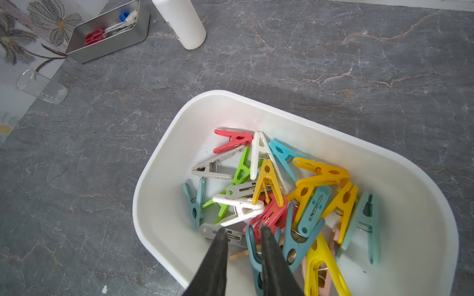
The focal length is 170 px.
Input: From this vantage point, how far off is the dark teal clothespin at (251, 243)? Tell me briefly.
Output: Roughly 165 mm.
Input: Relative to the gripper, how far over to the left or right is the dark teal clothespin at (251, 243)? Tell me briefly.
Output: Around 10 mm to the right.
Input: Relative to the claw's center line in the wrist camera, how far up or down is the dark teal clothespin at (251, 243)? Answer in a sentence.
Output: Offset is 69 mm down.
